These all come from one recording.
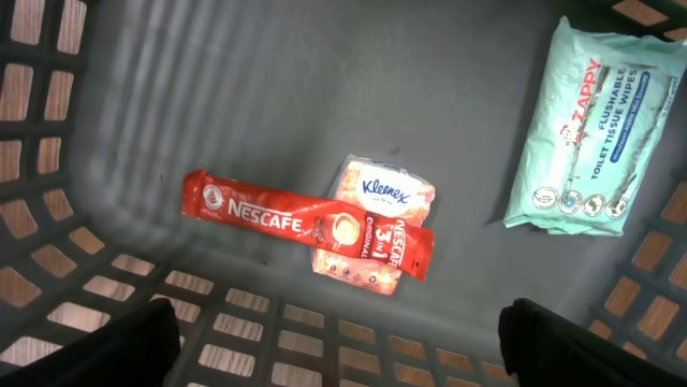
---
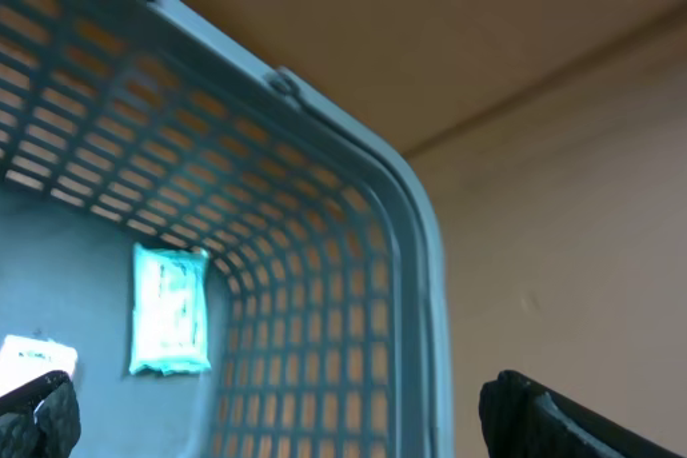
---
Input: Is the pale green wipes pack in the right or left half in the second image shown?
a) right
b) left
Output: b
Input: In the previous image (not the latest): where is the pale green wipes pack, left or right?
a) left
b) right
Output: b
